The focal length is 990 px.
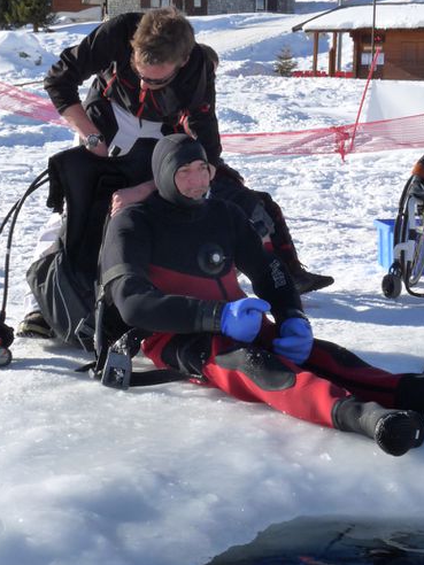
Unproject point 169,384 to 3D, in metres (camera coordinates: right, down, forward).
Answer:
(-0.17, 0.42, 4.06)

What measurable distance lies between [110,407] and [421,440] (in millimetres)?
1195

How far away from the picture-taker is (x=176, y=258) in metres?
3.92

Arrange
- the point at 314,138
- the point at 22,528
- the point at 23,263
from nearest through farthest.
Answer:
the point at 22,528, the point at 23,263, the point at 314,138

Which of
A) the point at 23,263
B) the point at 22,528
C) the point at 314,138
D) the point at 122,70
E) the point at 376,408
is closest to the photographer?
the point at 22,528

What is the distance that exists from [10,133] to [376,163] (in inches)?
218

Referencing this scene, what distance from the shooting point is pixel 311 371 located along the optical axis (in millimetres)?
3731

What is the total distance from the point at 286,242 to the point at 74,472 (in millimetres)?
2294

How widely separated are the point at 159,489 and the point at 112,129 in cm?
220

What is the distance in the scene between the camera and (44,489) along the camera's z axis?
9.79 feet

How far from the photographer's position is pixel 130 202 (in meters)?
4.02

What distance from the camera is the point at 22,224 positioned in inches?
314

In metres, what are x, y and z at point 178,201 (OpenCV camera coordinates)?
(-0.13, -0.32, 3.87)

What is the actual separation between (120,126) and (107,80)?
241 mm

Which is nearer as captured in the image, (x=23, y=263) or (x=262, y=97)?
(x=23, y=263)

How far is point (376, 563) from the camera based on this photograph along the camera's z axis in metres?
2.80

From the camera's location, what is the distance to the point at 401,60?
3305 cm

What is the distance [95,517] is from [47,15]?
46.5 m

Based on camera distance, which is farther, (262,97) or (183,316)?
(262,97)

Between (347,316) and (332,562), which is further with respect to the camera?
(347,316)

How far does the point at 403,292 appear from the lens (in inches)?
228

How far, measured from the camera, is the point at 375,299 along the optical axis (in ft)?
18.3

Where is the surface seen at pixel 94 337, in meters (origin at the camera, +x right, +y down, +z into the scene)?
(-0.48, 0.22, 4.07)
